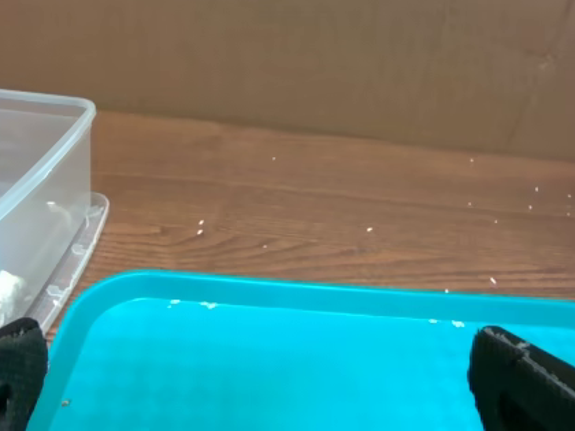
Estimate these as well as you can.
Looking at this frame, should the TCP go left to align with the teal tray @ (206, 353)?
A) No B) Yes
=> B
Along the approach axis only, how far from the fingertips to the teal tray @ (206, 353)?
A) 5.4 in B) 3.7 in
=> A
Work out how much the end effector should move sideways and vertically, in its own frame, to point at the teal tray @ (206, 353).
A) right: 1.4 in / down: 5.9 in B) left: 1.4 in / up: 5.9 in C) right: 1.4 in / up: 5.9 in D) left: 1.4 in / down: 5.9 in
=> D
